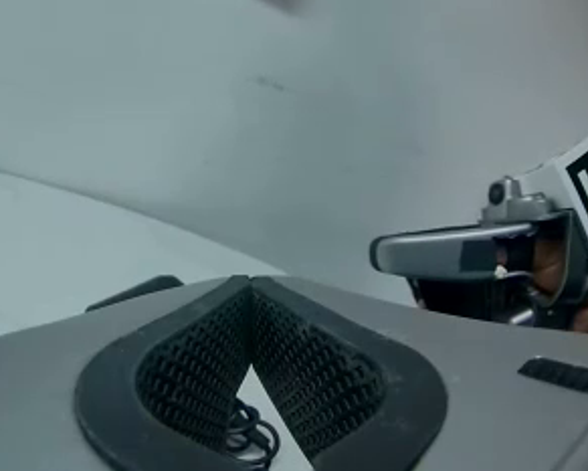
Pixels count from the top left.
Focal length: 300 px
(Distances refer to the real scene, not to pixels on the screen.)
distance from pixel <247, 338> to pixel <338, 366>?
0.042 meters.
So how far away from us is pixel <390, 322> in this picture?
0.092 meters.
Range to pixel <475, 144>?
0.863 meters.
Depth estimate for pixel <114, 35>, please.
0.388 meters.
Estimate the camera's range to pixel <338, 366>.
0.084 meters.
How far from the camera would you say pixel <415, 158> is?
0.790 meters.
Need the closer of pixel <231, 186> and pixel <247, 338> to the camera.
Pixel <247, 338>.
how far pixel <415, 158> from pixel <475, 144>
0.252 meters.
